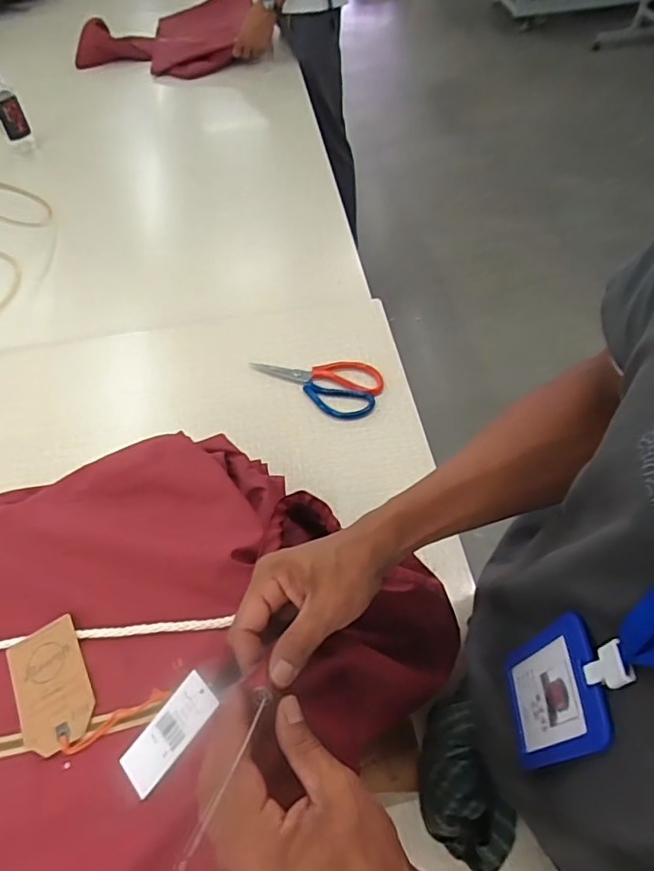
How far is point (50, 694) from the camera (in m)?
0.436
